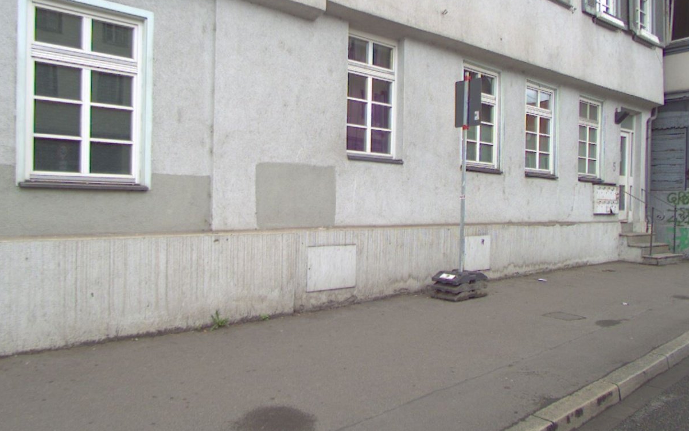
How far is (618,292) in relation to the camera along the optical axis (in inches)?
339

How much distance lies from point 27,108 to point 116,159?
35.1 inches

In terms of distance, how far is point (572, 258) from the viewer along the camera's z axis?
11491 millimetres

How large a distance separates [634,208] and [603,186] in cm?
224

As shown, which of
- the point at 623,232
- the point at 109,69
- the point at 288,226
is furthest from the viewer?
the point at 623,232

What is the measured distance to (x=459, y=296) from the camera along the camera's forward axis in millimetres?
7734

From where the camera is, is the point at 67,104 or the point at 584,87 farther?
the point at 584,87

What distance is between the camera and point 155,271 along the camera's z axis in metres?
5.36

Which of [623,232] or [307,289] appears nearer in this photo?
[307,289]

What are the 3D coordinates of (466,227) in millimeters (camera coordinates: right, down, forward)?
(1870, 179, 8981)

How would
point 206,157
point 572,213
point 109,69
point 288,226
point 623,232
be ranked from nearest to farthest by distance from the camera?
1. point 109,69
2. point 206,157
3. point 288,226
4. point 572,213
5. point 623,232

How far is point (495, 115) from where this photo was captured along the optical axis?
9.90 m

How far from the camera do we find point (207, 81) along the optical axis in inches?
233

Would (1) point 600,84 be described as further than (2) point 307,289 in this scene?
Yes

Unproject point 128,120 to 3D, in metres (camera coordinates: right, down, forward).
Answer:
(-2.10, -0.89, 5.37)

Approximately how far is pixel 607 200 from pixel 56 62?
11190 millimetres

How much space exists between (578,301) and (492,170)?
2.67 metres

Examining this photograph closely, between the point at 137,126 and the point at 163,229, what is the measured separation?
1.01 meters

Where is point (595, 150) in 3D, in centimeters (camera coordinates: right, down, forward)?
(535, -136, 1262)

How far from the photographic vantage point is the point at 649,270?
11350mm

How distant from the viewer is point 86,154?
5141 mm

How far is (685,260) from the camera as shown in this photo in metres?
13.3

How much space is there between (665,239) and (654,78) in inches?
154
